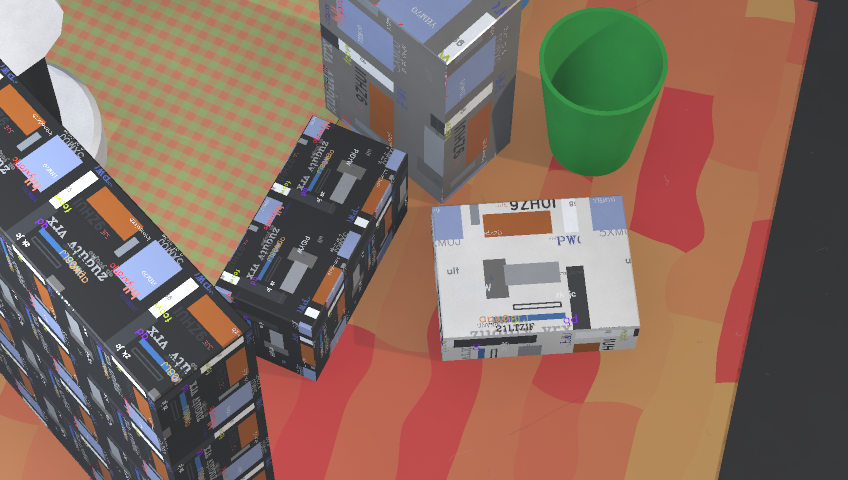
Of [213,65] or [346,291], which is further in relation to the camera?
[213,65]

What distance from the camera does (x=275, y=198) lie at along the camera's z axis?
118.0 cm

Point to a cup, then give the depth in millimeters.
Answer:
[599, 79], 1270 millimeters

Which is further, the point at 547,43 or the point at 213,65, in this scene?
the point at 213,65

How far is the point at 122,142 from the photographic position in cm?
127.7

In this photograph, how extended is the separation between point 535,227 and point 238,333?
0.364 metres

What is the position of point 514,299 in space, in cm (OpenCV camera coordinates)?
(5.3, 3.5, 119.2)

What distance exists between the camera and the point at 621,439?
118.7 cm

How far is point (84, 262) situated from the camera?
0.900m

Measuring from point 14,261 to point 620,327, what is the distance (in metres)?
0.396

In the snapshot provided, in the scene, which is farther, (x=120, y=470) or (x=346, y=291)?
(x=346, y=291)

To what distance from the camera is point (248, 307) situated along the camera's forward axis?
1153 millimetres

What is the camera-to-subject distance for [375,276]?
1.236 m

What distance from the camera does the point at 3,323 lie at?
3.516 feet

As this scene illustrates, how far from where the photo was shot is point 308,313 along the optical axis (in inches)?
45.08

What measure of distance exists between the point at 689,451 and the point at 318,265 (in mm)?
240

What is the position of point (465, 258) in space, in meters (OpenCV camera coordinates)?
(0.024, 0.011, 1.205)

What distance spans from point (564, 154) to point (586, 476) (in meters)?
0.204
